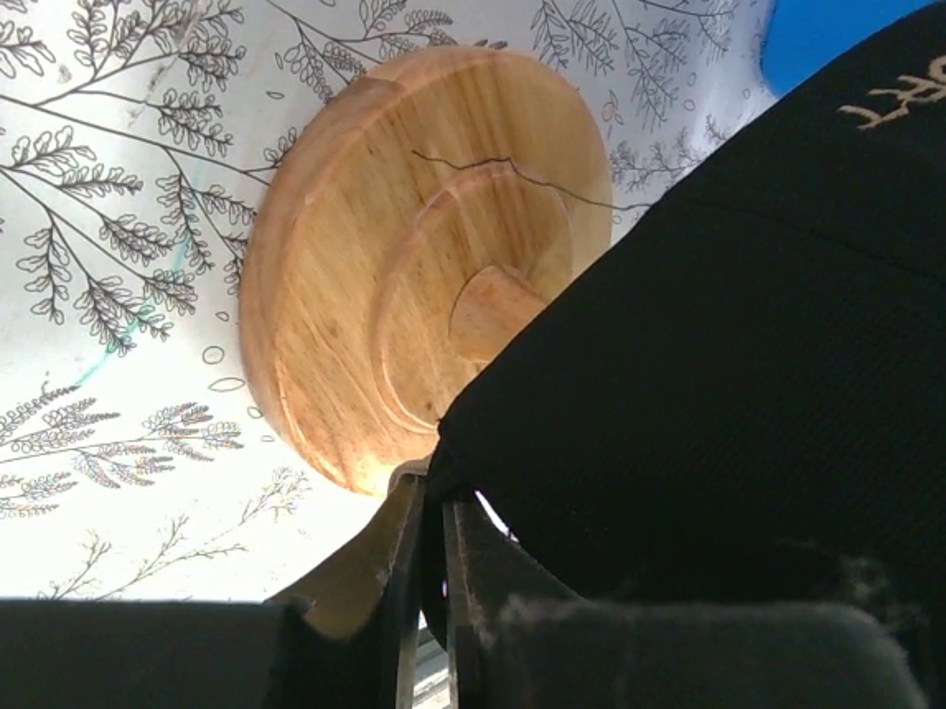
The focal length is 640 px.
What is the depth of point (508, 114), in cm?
19.0
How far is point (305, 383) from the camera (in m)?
0.183
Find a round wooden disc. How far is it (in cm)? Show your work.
Location: (454, 164)
Edges: (264, 410), (554, 75)
Size in pixels = √((554 − 264)² + (410 − 75)²) = 443 px
Actual size ≈ 13.9 cm
Depth = focal length × actual size / size in pixels = 640 × 13.9 / 443 = 20.1 cm
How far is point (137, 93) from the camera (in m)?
0.142
